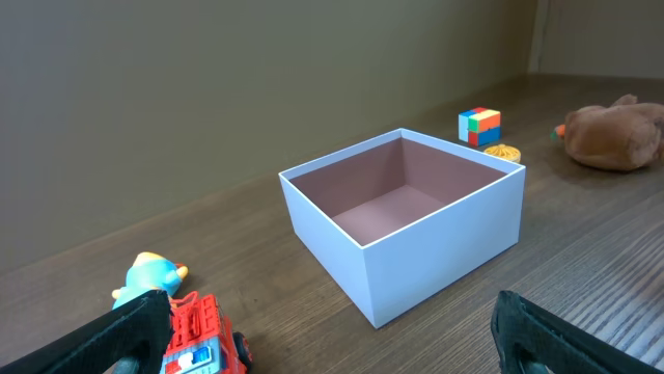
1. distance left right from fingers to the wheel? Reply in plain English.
The left/right gap between the gripper fingers and the wheel measures 75mm to the left.
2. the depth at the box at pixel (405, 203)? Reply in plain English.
The box at pixel (405, 203) lies at roughly 466mm from the camera.
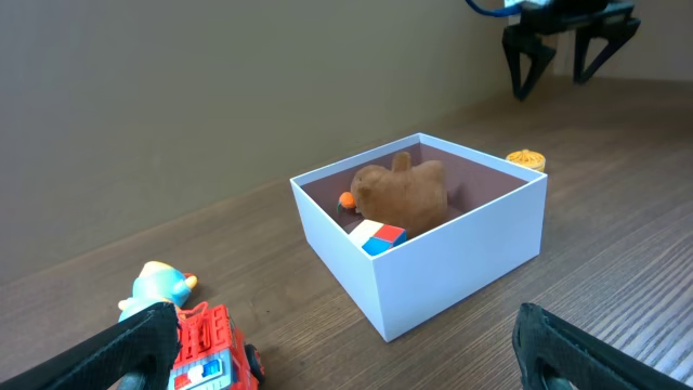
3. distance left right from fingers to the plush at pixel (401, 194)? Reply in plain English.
The left/right gap between the gripper fingers and the plush at pixel (401, 194) measures 60mm to the right.
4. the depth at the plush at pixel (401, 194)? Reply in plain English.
The plush at pixel (401, 194) lies at roughly 391mm from the camera.
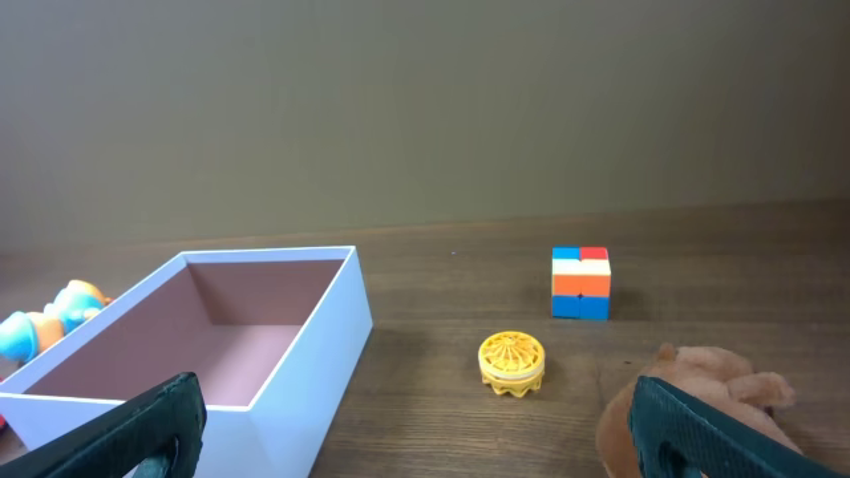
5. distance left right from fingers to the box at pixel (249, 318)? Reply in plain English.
The left/right gap between the gripper fingers and the box measures 184mm to the left.
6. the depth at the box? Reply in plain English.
The box lies at roughly 455mm from the camera.
